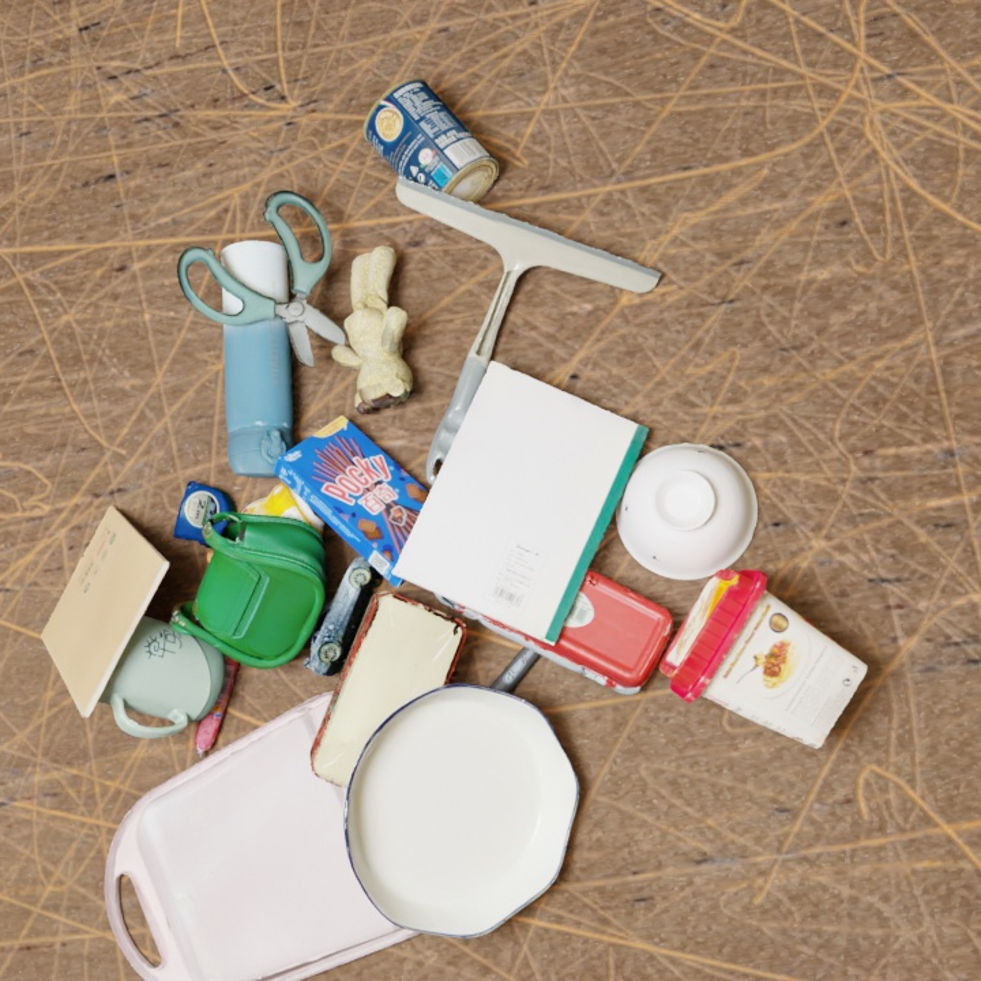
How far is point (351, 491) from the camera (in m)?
1.099
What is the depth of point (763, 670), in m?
0.933
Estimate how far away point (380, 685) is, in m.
1.025
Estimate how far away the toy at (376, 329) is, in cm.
114.5
